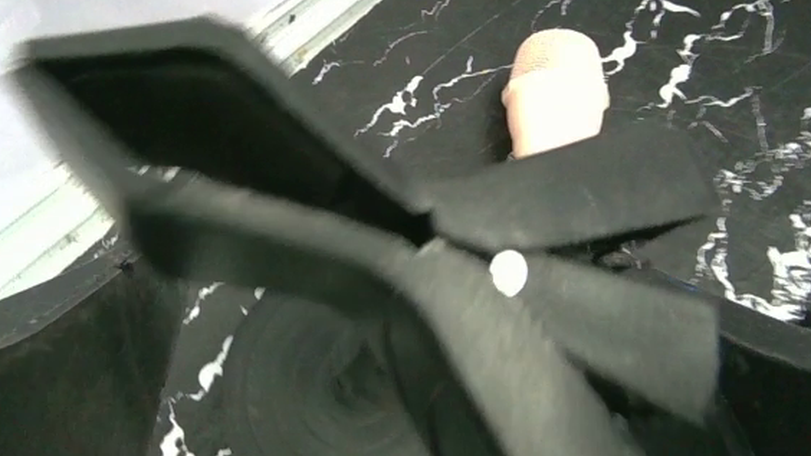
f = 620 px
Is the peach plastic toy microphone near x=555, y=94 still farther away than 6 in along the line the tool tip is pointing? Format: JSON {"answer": false}
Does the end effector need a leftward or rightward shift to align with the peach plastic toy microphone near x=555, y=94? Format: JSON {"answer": "right"}
